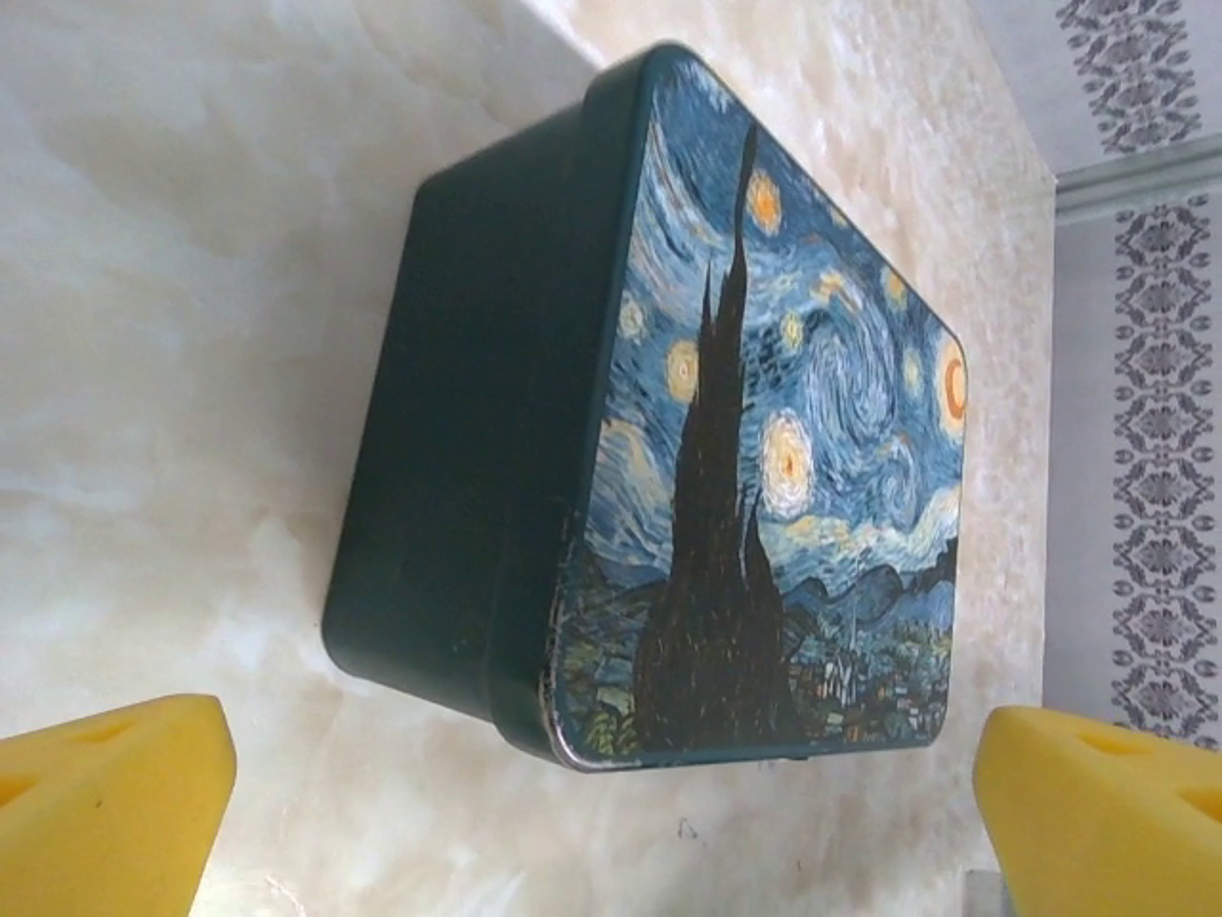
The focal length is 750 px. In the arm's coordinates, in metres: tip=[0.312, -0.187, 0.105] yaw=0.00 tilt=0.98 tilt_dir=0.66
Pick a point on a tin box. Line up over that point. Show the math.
Tin box: at (764, 421)
Going straight down, the gripper lands at: (267, 653)
Error right in the picture ≈ 0.065 m
Error up in the picture ≈ 0.048 m
Picture right, in the arm's axes = (cos(yaw), sin(yaw)) = (cos(0.00), sin(0.00)) = (1.000, 0.000)
Picture up, in the arm's axes = (-sin(yaw), cos(yaw)) = (0.000, 1.000)
Move = error right · picture right + error up · picture up = 0.065 · (1.000, 0.000) + 0.048 · (0.000, 1.000) = (0.065, 0.048) m
Target = tip + move = (0.312, -0.187) + (0.065, 0.048) = (0.377, -0.139) m
Distance to move = √(0.065² + 0.048²) = 0.081 m
Lined up to begin with (within 0.02 m)? 0.081 ≥ 0.02, so no
